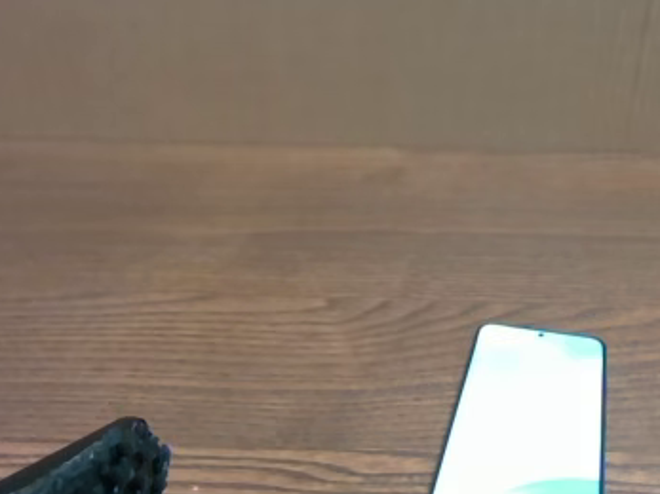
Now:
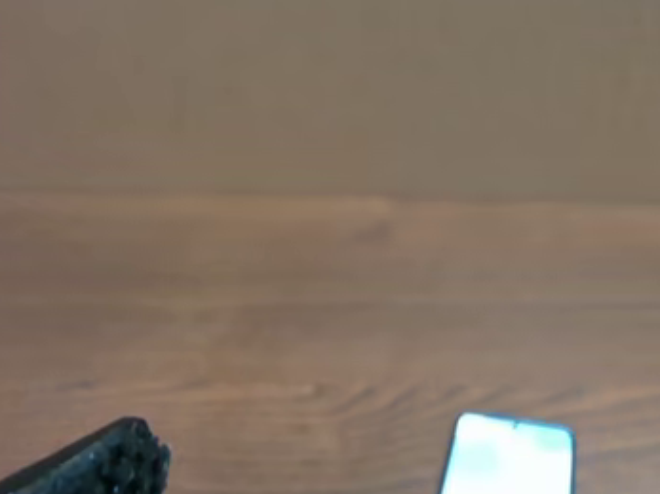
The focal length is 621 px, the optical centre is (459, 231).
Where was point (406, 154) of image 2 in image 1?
[425, 103]
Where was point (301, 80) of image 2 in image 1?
[321, 23]
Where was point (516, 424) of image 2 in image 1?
[542, 333]
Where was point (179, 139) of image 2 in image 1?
[197, 86]
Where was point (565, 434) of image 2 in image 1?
[596, 343]
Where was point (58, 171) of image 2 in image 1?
[74, 120]
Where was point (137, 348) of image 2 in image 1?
[144, 266]
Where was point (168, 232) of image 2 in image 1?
[182, 174]
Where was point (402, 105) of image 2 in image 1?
[422, 50]
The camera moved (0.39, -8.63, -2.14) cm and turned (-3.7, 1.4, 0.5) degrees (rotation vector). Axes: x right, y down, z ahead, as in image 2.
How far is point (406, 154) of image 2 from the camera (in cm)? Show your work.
Same point in image 1: (425, 103)
Lens distortion: small
Without the rotation = (425, 103) rotated by (3.7, -1.4, -0.5) degrees = (408, 61)
Parallax in y = 61 − 154 = -93 px
Pixels from centre = 61 − 231 = -170 px
Depth = (focal length × move down − pixels from centre × move ahead) / parallax = (621 × (-8.63) − (-170) × (-2.14)) / (-93) = (-5359.23 − 363.8) / (-93) = -5723.03 / (-93) = 61.5 cm
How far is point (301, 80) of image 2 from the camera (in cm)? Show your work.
Same point in image 1: (321, 23)
Lens distortion: small
Without the rotation = (321, 23) rotated by (3.7, -1.4, -0.5) degrees = (299, -23)
Parallax in y = -23 − 80 = -103 px
Pixels from centre = -23 − 231 = -254 px
Depth = (focal length × move down − pixels from centre × move ahead) / parallax = (621 × (-8.63) − (-254) × (-2.14)) / (-103) = (-5359.23 − 543.56) / (-103) = -5902.79 / (-103) = 57.3 cm
